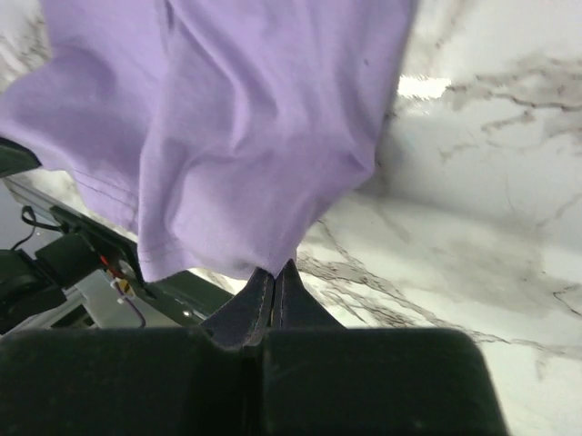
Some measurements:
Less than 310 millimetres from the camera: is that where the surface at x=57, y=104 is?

Yes

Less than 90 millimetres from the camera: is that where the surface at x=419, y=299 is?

No

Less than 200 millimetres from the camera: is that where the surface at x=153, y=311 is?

No

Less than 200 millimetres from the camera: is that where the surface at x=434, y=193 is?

Yes

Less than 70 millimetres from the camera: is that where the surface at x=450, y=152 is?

No

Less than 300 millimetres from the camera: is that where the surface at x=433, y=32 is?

Yes

